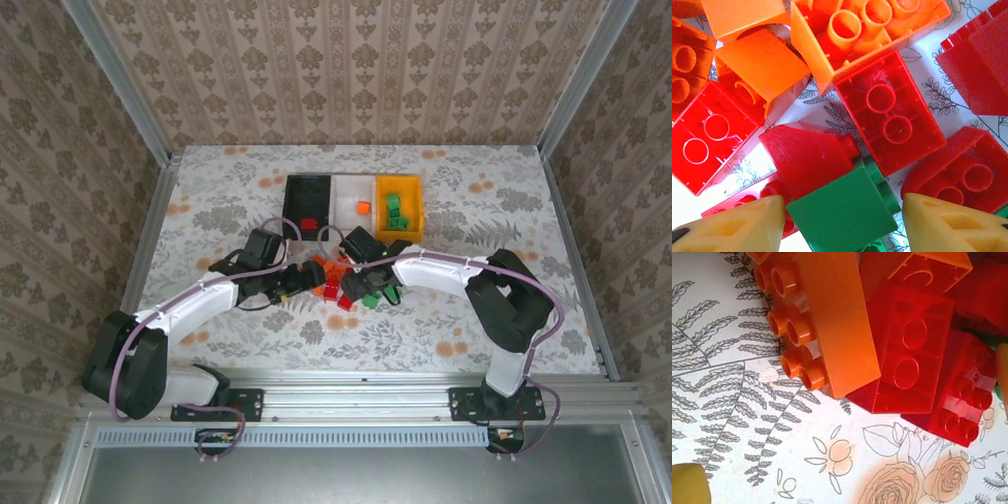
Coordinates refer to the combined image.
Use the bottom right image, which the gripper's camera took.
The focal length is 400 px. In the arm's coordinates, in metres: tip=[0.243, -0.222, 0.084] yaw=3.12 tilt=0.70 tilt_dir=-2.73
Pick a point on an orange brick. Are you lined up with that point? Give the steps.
Orange brick: at (830, 312)
Spot straight below the gripper: (772, 399)
Offset right in the image ≈ 0.008 m
Offset up in the image ≈ 0.035 m
Image right, in the arm's axes = (cos(yaw), sin(yaw)) = (cos(3.12), sin(3.12)) = (-1.000, 0.022)
Image up, in the arm's axes = (-sin(yaw), cos(yaw)) = (-0.022, -1.000)
Move = offset right × image right + offset up × image up = 0.008 × (-1.000, 0.022) + 0.035 × (-0.022, -1.000) = (-0.009, -0.035) m
Goal = tip + move = (0.243, -0.222) + (-0.009, -0.035) = (0.234, -0.257) m
Distance to move = √((-0.009)² + (-0.035)²) = 0.036 m
Lined up (within 0.02 m)? 0.036 ≥ 0.02, so no
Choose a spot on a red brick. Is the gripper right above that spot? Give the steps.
Red brick: at (910, 350)
Spot straight below the gripper: (772, 399)
Offset right in the image ≈ 0.050 m
Offset up in the image ≈ 0.015 m
Image right, in the arm's axes = (cos(yaw), sin(yaw)) = (cos(3.12), sin(3.12)) = (-1.000, 0.022)
Image up, in the arm's axes = (-sin(yaw), cos(yaw)) = (-0.022, -1.000)
Move = offset right × image right + offset up × image up = 0.050 × (-1.000, 0.022) + 0.015 × (-0.022, -1.000) = (-0.050, -0.014) m
Goal = tip + move = (0.243, -0.222) + (-0.050, -0.014) = (0.193, -0.236) m
Distance to move = √((-0.050)² + (-0.014)²) = 0.052 m
Lined up (within 0.02 m)? 0.052 ≥ 0.02, so no
